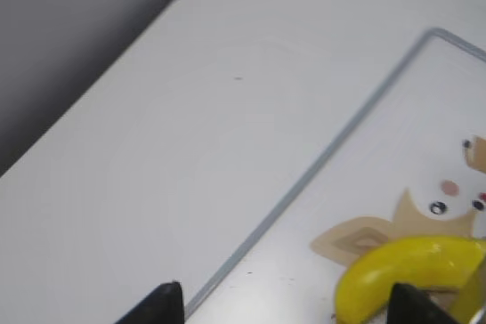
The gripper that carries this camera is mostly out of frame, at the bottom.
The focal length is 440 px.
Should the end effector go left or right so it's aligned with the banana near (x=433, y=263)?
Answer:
Right.
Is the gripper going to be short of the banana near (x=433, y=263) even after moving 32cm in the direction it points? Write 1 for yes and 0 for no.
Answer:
0
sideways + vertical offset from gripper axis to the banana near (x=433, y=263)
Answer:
Right by 9.5cm and down by 6.0cm.
